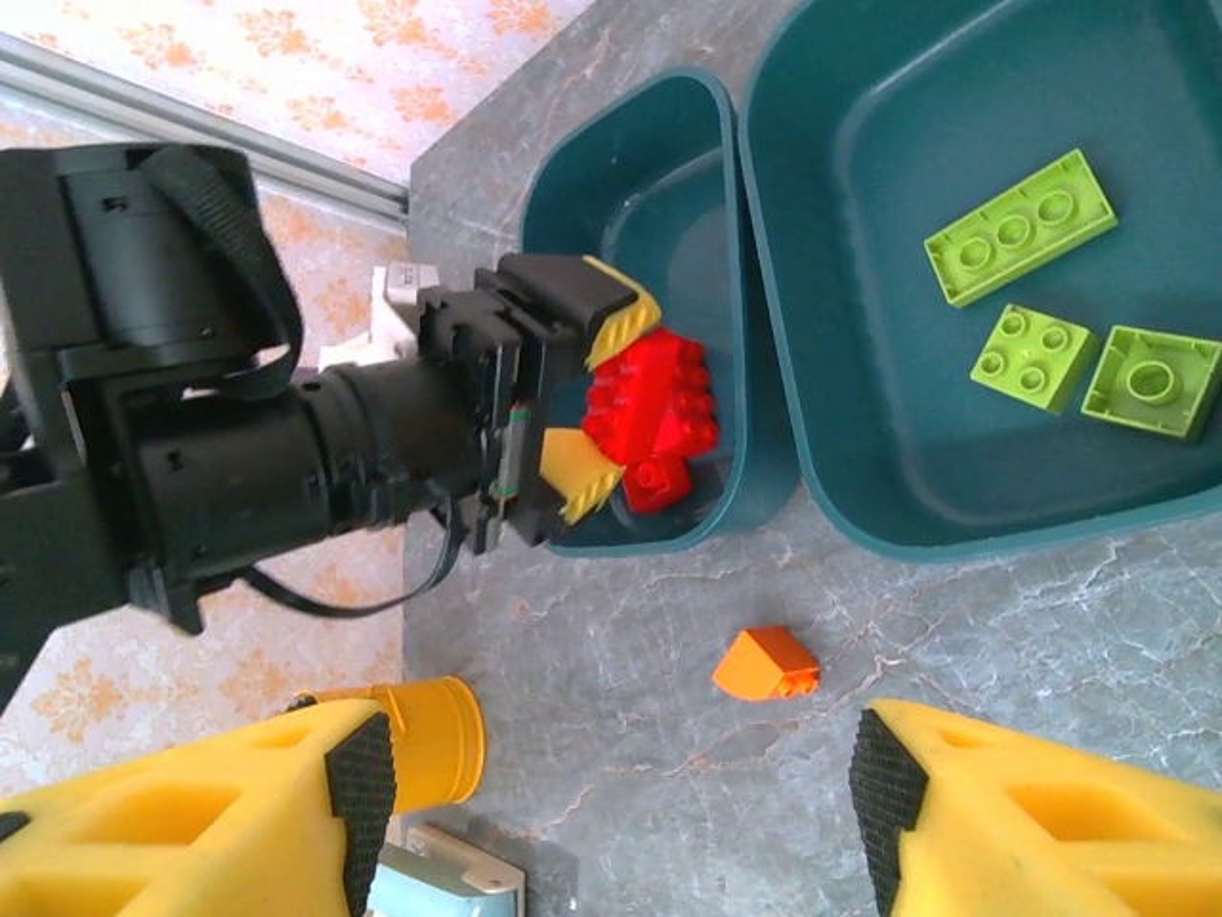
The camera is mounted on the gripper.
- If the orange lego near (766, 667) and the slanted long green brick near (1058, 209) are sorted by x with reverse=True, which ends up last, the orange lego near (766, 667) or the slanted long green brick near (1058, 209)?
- The orange lego
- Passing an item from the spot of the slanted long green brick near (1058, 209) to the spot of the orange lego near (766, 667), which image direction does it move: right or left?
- Left
